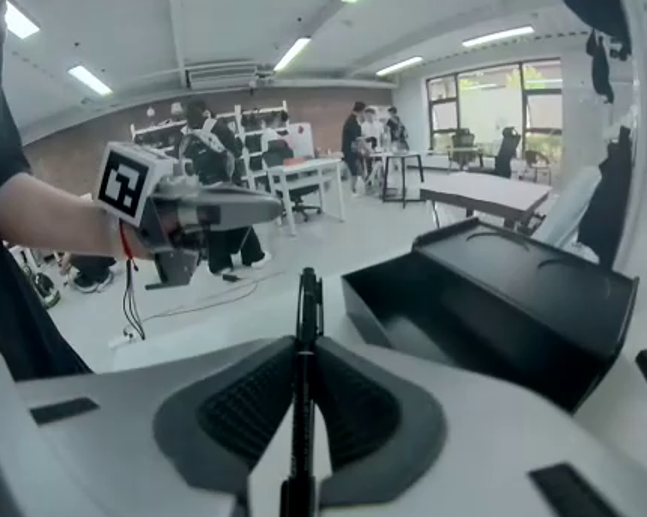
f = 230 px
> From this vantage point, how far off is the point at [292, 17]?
210.2 cm.
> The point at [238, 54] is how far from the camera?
286.3 cm.
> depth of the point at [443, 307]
27.5 cm.
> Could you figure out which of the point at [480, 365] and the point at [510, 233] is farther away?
The point at [510, 233].
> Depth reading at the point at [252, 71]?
338.4 cm.
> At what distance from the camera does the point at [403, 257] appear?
30.1 cm.
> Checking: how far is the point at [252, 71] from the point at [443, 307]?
509.1 cm.
